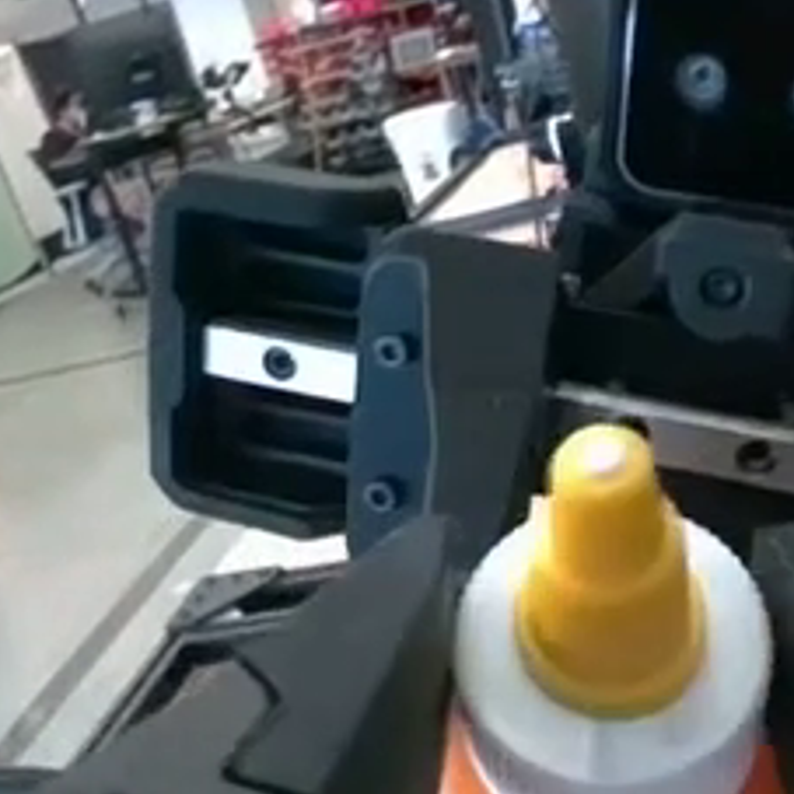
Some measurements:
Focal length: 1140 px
Cutting away the image from the bottom up, is the yellow cap at (610,631) gone before the orange bottle at (610,778)?
Answer: no
If the photo is revealed on screen with a downward wipe, which of the yellow cap at (610,631) or the orange bottle at (610,778) shows up first?
Answer: the yellow cap
If every pixel's x were replaced by width minus x, which side would the yellow cap at (610,631) land on, left or right?
Answer: left
For someone standing in front of the camera and facing it, is the orange bottle at (610,778) to their right or left?
Answer: left
